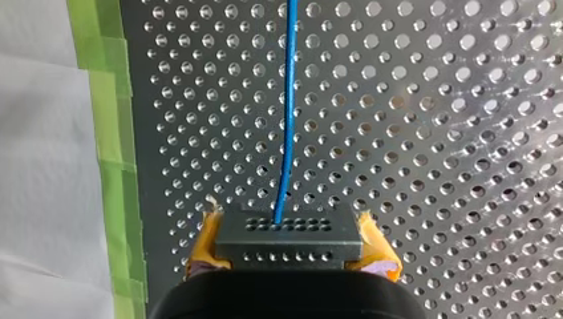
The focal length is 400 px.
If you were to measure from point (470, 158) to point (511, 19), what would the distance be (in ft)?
0.297

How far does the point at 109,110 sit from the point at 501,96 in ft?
0.999

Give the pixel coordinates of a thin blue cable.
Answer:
(290, 100)

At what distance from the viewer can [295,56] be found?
287 millimetres

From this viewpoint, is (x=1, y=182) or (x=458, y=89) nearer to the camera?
(x=458, y=89)

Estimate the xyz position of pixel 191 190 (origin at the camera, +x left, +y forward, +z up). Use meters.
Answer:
(0.081, 0.353, -0.018)

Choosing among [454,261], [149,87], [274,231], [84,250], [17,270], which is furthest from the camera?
[17,270]

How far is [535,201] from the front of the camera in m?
0.275

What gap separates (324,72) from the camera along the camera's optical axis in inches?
11.21

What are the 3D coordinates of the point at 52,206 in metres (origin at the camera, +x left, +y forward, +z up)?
(0.241, 0.419, -0.037)

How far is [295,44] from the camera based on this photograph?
282 mm

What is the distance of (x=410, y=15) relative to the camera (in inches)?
10.12

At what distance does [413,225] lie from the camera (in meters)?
0.305

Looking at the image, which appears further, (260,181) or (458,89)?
(260,181)

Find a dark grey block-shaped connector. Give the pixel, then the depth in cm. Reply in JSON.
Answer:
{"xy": [288, 230], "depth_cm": 11.4}

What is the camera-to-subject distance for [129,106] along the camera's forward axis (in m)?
0.341

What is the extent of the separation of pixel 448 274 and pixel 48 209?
39.4 cm

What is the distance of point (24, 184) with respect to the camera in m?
0.424

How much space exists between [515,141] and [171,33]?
0.258m
